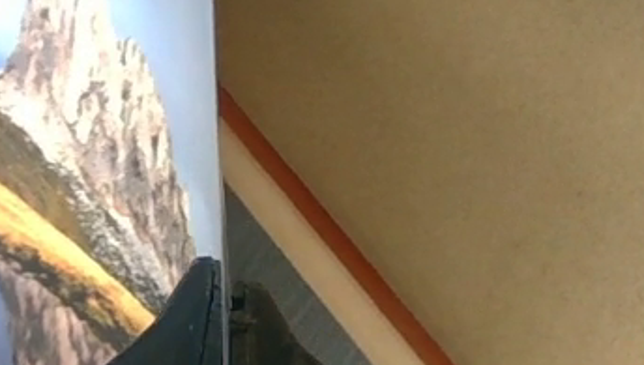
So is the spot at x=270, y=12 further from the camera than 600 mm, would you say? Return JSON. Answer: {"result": false}
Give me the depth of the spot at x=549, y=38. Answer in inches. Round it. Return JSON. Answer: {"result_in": 9}
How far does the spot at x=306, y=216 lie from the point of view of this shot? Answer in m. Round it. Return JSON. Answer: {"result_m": 0.25}
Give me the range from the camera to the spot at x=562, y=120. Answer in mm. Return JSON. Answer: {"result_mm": 224}
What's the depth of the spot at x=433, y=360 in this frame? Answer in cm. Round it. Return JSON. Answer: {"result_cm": 24}
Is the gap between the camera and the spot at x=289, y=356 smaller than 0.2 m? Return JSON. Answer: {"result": true}
